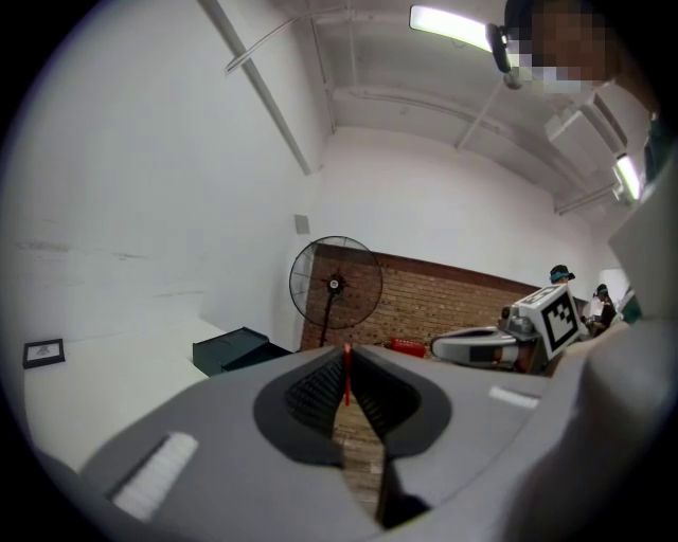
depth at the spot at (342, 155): 65.8in
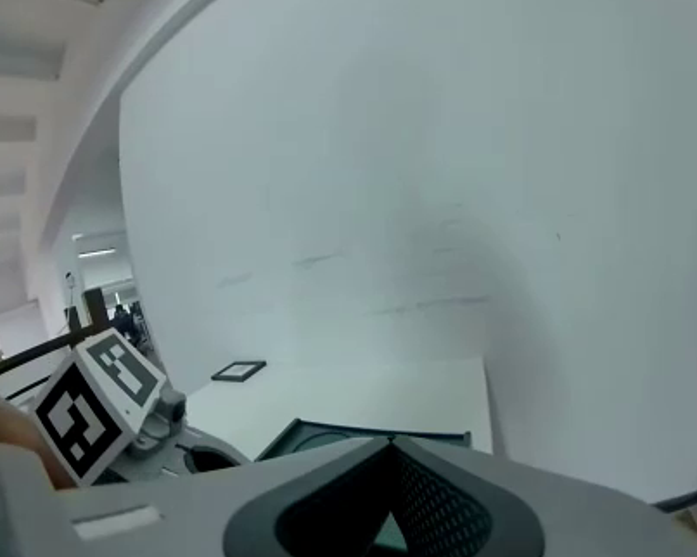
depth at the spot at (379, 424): 15.8in
